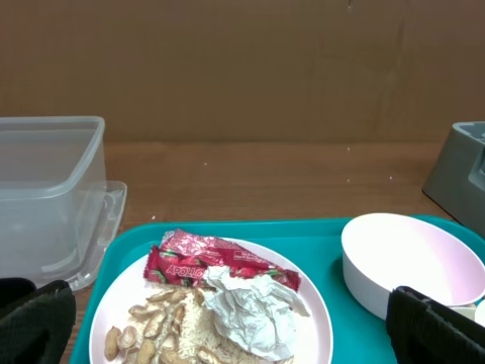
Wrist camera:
How far must I push the gripper forward so the fingertips line up with the bowl at 400,252? Use m. Reply in plain English.
Projected onto the approach axis, the distance from the fingertips to the bowl at 400,252 comes to 0.204m.
The white plate at 128,291 on the left side of the tool? (Y/N)
Y
gripper has to go left to reach the bowl at 400,252? (Y/N)
N
How much approach distance remains between the fingertips and the white plate at 128,291? Use m. Reply in plain English.
The forward distance from the fingertips along the gripper's axis to the white plate at 128,291 is 0.149m.
